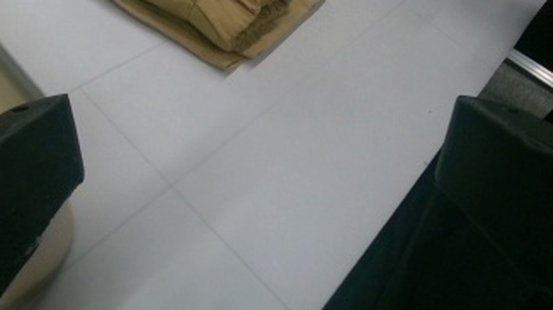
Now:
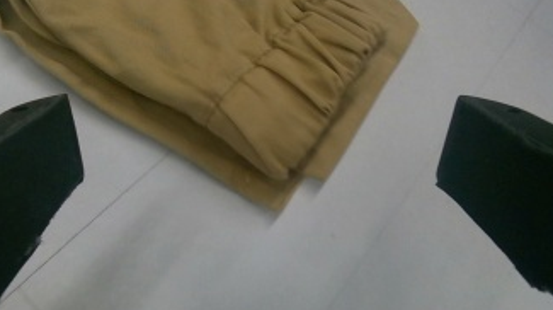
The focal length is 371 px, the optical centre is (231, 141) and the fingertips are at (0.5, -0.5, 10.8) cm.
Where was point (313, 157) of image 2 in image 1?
[249, 47]
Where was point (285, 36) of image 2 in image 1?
out of view
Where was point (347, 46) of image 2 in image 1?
out of view
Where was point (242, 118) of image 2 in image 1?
[207, 9]
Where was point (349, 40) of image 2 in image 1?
out of view
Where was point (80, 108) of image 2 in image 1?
[120, 15]
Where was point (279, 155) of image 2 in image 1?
[226, 29]
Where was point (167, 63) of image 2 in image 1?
out of view
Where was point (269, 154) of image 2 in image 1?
[220, 28]
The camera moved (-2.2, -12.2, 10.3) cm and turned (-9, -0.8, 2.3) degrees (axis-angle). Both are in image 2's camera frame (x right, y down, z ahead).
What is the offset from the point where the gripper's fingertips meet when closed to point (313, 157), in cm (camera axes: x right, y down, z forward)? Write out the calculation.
Same point in image 1: (249, 47)
Lens distortion: small
Corrected for the turn = (249, 47) rotated by (9, 0.8, -2.3) degrees = (250, -19)
Parallax in y = -19 - 157 = -176 px
Pixels from centre = -19 - 141 = -160 px
Depth = (focal length · move down - pixels from centre · move ahead) / parallax = (371 · (-12.2) - (-160) · 10.3) / (-176) = (-4526.2 - (-1648)) / (-176) = -2878.2 / (-176) = 16.4 cm
Right of the camera = (x - centre x) · depth / focal length = (313 - 231) · 16.4 / 371 = 3.6 cm
Down from the camera = (y - centre y) · depth / focal length = (157 - 141) · 16.4 / 371 = 0.7 cm
Offset = (right, down, depth) - fingertips = (3.6, 0.7, 16.4) - (0.5, -0.5, 10.8) = (3.1, 1.2, 5.6) cm
Between the fingers? no
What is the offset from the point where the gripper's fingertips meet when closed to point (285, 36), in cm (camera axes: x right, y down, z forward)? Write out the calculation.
Same point in image 1: out of view, so can't triangulate
Depth ≈ 15.6 cm
Right of the camera = (x - centre x) · depth / focal length = (285 - 231) · 15.6 / 371 = 2.3 cm
Down from the camera = (y - centre y) · depth / focal length = (36 - 141) · 15.6 / 371 = -4.4 cm
Offset = (right, down, depth) - fingertips = (2.3, -4.4, 15.6) - (0.5, -0.5, 10.8) = (1.8, -3.9, 4.8) cm
Between the fingers? no
